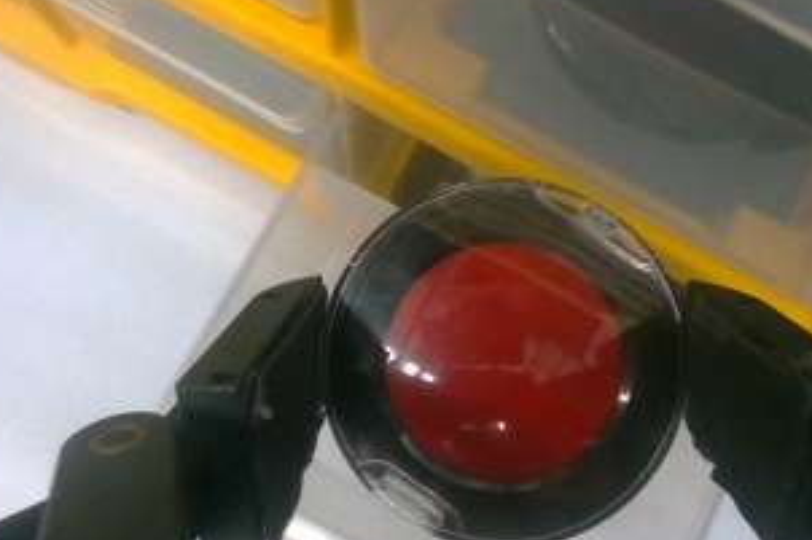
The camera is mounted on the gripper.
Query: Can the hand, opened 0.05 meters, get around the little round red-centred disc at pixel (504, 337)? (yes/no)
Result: Yes
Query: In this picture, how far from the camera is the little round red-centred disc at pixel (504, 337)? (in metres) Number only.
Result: 0.085
